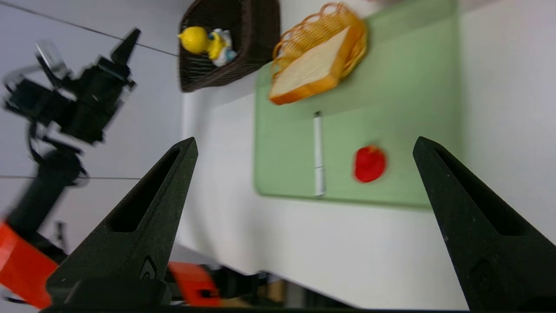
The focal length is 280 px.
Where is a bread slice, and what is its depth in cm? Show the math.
Location: (311, 75)
Edge pixels: (270, 99), (350, 51)
Size in pixels = sqrt((350 - 270)^2 + (99 - 51)^2) = 93 px
Physical size ≈ 13.1 cm
Depth = focal length * physical size / size in pixels = 280 * 13.1 / 93 = 39.4 cm
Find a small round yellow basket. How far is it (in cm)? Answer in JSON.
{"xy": [323, 24], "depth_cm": 41.8}
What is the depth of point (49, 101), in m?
0.43
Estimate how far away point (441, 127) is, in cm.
32.4
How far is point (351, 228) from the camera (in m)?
0.41
